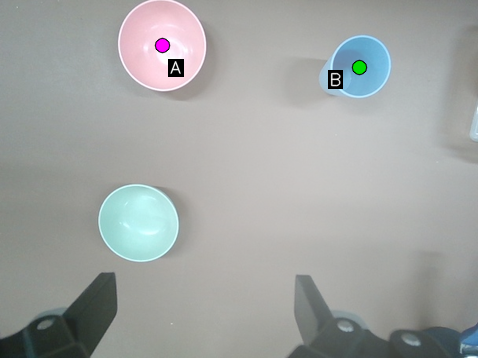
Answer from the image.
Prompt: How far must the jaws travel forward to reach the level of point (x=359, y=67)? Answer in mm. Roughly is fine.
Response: 339 millimetres

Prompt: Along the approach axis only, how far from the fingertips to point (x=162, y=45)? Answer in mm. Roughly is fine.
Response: 369 millimetres

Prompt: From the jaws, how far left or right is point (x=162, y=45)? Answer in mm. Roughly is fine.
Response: Left 95 millimetres

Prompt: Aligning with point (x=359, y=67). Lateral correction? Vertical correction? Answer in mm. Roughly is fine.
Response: Right 223 millimetres, up 187 millimetres

